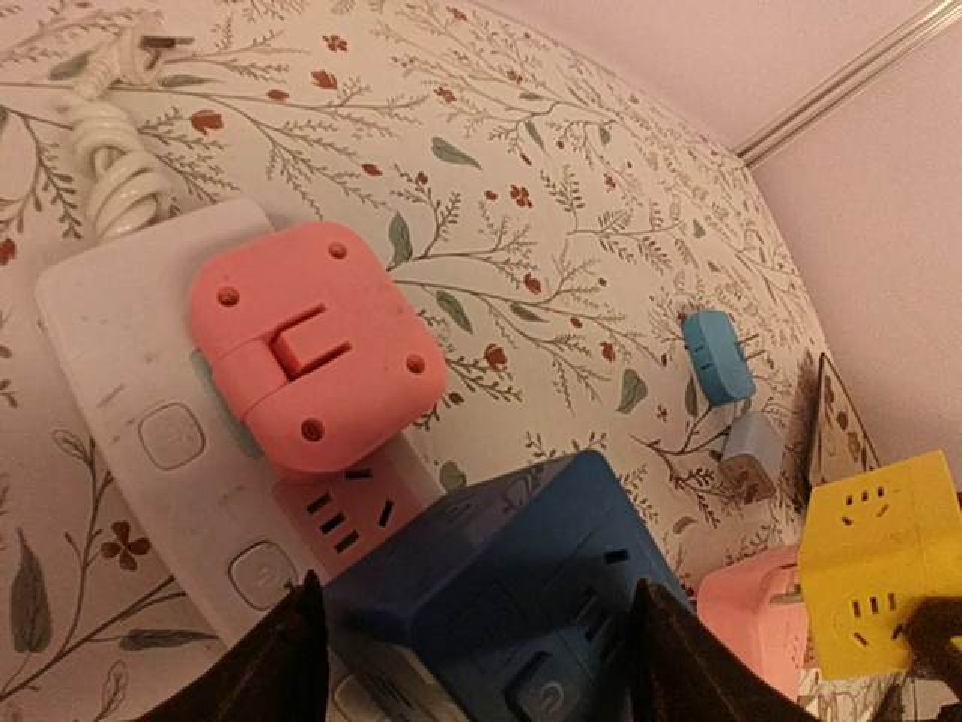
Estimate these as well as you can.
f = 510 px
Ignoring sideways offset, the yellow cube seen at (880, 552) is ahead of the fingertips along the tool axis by 1.6 centimetres.
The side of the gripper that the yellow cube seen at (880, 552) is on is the right.
